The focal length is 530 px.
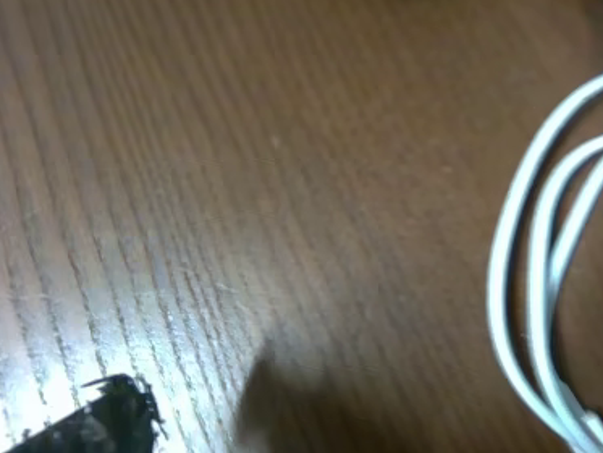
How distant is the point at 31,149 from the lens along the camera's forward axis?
14.9 centimetres

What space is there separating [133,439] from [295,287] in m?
0.051

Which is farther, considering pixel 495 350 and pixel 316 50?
pixel 316 50

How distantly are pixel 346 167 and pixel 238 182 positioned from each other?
2.8 centimetres

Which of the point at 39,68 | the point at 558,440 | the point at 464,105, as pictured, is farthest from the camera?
the point at 39,68

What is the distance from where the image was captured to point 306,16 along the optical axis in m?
0.146

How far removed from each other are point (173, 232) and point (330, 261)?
41mm

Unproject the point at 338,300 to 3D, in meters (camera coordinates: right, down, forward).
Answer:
(0.009, 0.018, 0.128)

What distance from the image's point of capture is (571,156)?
12.5 centimetres

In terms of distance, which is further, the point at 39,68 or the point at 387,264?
the point at 39,68

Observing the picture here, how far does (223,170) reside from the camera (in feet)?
0.458

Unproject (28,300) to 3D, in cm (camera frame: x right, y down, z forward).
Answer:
(-6.7, 1.8, 14.0)

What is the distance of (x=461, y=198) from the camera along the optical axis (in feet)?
0.422

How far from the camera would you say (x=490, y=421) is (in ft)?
0.381

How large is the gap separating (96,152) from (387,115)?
3.02 inches

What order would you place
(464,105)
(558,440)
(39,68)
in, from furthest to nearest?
(39,68)
(464,105)
(558,440)

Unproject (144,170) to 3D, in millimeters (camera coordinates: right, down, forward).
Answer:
(-40, -14, 143)

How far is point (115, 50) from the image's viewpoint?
15.2 centimetres

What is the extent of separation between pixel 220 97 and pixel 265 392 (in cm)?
7.7

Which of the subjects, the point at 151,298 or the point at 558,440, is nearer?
the point at 558,440

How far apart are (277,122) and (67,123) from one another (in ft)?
0.184

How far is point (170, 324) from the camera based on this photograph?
133 millimetres

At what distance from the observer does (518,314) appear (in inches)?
4.74
